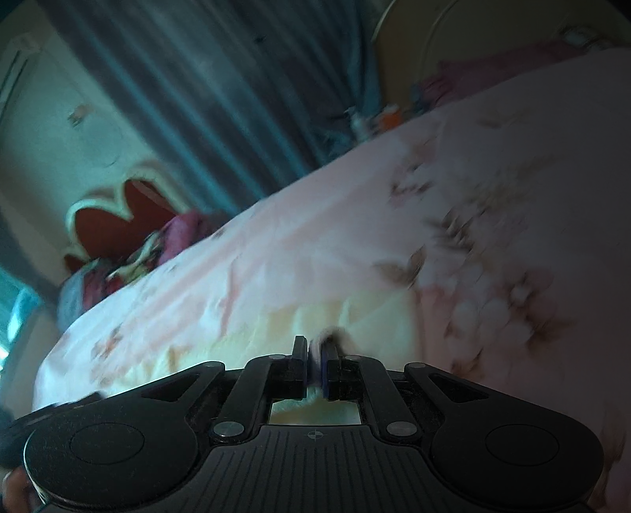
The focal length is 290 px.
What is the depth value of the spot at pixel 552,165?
Somewhere near 19.4cm.
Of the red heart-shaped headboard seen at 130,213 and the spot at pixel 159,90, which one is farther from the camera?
It would be the red heart-shaped headboard seen at 130,213.
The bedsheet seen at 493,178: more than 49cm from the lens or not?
nope
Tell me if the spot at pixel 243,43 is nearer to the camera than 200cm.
yep
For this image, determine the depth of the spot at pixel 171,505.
Roughly 3.3cm.
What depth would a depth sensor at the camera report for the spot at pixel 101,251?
It's about 172.3cm away.
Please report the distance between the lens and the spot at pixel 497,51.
Around 94.6cm.
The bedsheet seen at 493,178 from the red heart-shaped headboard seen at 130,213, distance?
It comes to 191.2cm.
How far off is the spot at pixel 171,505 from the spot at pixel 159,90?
~157.2cm
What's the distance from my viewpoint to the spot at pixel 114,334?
The spot at pixel 114,334 sits about 44.4cm away.
